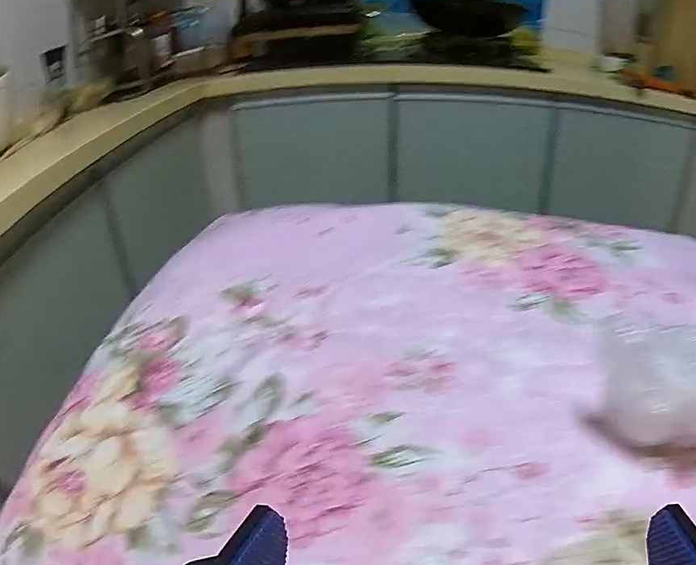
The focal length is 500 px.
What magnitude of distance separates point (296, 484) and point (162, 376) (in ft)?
0.433

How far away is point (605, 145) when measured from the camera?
1033 mm

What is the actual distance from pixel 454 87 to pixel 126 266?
2.445ft

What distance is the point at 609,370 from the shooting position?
221 millimetres

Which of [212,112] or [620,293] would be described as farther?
[212,112]

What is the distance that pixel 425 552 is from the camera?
19.4cm

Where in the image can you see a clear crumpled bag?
(674, 382)

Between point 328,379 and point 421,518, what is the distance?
0.359 feet

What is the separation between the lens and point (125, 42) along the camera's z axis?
42.54 inches

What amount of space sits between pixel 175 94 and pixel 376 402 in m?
0.867

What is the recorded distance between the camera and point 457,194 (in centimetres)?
113.8

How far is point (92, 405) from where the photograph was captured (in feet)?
0.961

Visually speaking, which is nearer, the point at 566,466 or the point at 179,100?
the point at 566,466

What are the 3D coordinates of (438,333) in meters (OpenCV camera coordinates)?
(0.061, 0.034, 0.328)

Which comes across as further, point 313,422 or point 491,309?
point 491,309

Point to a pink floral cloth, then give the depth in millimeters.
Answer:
(385, 362), 307 millimeters

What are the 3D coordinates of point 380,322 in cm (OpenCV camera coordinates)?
(2.2, 2.8, 34.2)

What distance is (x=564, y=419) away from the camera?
25.3 centimetres

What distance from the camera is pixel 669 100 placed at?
3.096 ft
